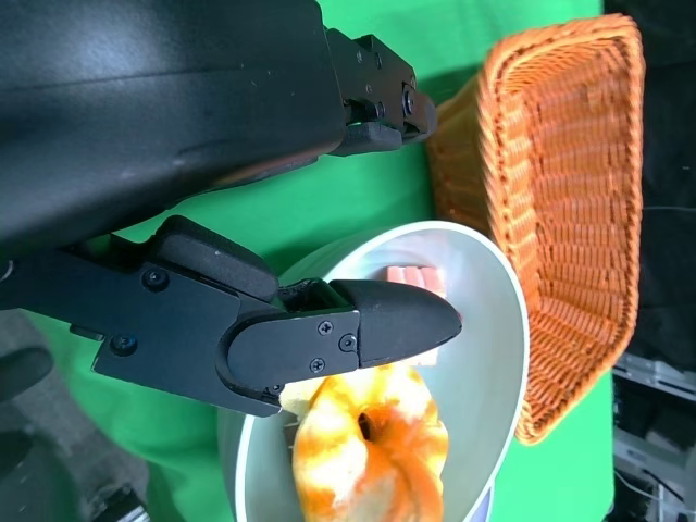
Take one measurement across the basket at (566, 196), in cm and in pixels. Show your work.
Actual span: about 27.4 cm
Opposite edges: (530, 444), (537, 30)
Apparent span = sqrt((537 - 530)^2 + (444 - 30)^2) = 414 px
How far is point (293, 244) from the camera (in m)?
0.266
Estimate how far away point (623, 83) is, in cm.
32.2
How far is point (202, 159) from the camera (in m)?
0.065
